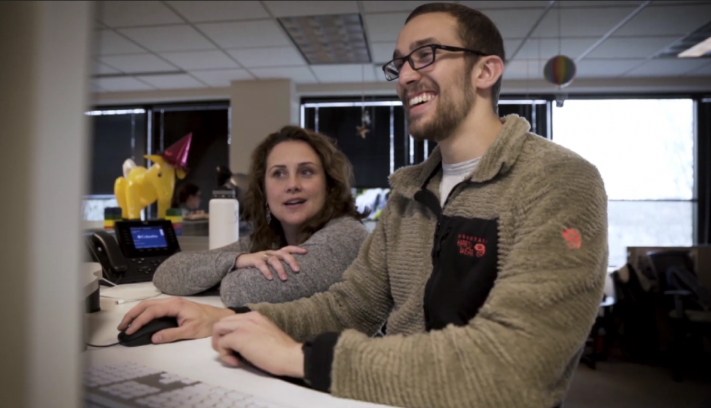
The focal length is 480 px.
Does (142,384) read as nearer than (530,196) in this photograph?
Yes

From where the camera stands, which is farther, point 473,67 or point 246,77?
point 246,77

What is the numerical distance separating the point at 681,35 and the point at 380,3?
9.05 ft

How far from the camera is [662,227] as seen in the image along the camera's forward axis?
5.80m

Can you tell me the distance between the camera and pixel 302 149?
1543 millimetres

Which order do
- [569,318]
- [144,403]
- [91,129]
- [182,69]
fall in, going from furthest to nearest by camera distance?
[182,69]
[569,318]
[144,403]
[91,129]

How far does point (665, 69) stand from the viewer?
533 centimetres

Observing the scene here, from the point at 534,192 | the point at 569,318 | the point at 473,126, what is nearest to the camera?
the point at 569,318

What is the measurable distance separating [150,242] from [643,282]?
364 cm

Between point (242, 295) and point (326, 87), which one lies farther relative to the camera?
point (326, 87)

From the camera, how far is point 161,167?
6.92 feet

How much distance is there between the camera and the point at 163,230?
73.3 inches

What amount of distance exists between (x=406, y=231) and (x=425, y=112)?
255mm

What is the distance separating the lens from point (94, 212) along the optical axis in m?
0.24

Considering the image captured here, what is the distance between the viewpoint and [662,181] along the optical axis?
5734 mm

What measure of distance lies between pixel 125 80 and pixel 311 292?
5535mm

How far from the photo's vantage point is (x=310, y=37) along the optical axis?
4.46 metres

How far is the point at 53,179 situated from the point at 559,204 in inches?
26.2

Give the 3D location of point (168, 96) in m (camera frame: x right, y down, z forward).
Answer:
(-2.52, -1.45, 6.51)

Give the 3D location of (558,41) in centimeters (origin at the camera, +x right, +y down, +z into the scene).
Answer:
(188, -150, 447)

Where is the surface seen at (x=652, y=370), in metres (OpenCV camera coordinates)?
(2.22, 1.24, 3.61)

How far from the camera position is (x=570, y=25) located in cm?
412

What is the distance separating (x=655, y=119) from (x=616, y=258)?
174 cm
